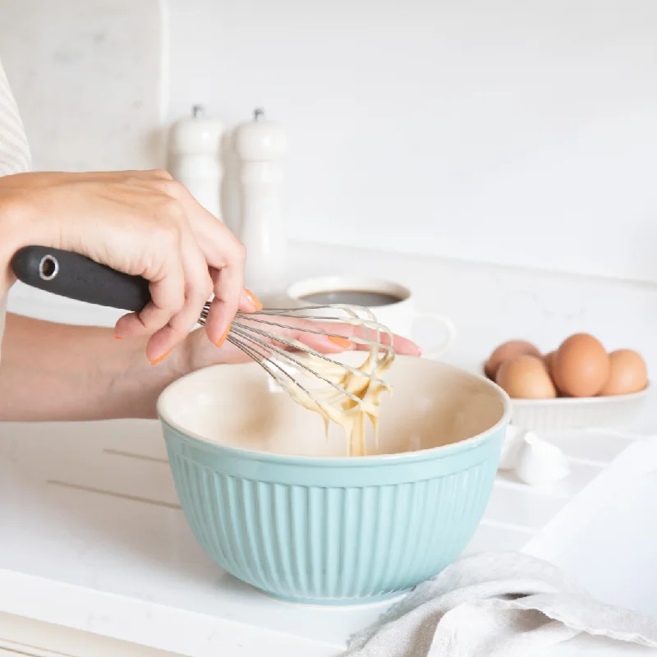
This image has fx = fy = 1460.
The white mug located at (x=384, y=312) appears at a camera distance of 119.9 centimetres.
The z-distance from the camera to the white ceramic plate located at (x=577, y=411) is 119.9 centimetres.
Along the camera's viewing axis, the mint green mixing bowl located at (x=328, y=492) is 88.4 centimetres out.
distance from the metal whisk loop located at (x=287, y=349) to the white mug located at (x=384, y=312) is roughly 16.7 centimetres
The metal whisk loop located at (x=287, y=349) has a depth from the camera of 105.3 centimetres.
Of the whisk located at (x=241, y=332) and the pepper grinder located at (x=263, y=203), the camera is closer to the whisk.
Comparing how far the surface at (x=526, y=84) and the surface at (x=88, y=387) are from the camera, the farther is the surface at (x=526, y=84).
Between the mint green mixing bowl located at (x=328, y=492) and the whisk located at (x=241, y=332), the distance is 14.1 centimetres.
